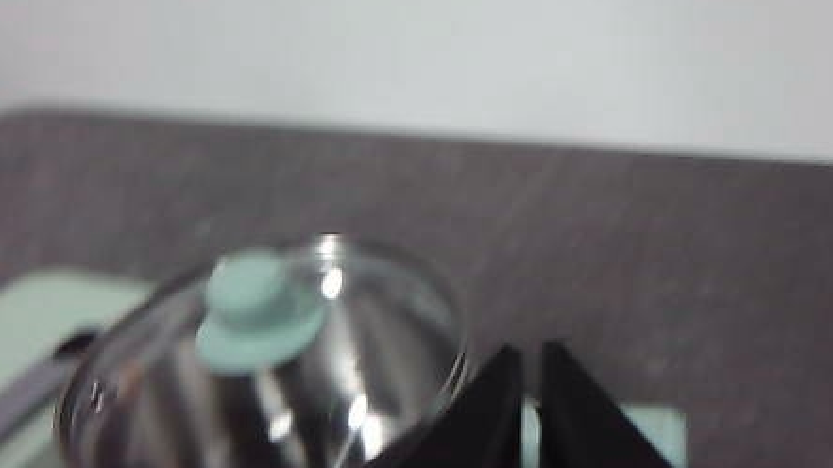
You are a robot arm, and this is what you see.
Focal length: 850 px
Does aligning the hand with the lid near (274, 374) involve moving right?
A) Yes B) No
B) No

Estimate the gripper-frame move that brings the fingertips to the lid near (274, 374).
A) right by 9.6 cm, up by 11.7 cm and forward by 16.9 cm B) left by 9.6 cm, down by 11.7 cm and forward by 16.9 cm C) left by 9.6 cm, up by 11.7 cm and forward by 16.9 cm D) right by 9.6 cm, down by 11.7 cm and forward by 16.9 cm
B) left by 9.6 cm, down by 11.7 cm and forward by 16.9 cm

